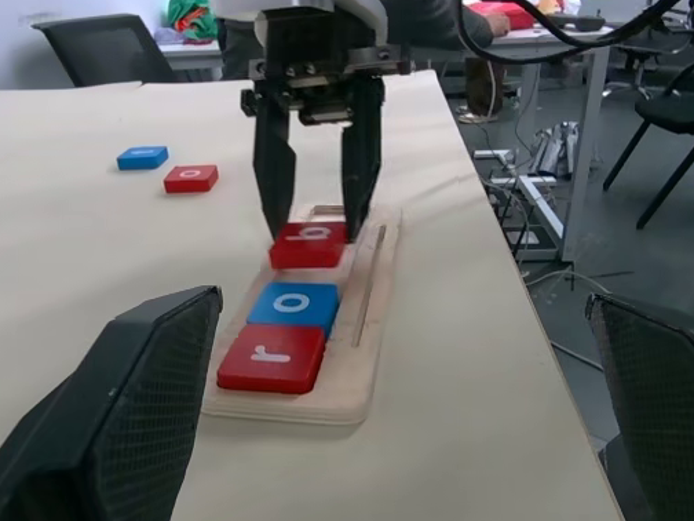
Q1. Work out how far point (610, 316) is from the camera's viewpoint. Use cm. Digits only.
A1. 9.3

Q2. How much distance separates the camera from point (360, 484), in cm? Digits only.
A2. 15.6

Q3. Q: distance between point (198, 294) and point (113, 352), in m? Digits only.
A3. 0.026

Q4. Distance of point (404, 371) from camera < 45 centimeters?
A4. Yes.

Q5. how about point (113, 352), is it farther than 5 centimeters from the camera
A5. Yes.

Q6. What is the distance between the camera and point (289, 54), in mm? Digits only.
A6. 231

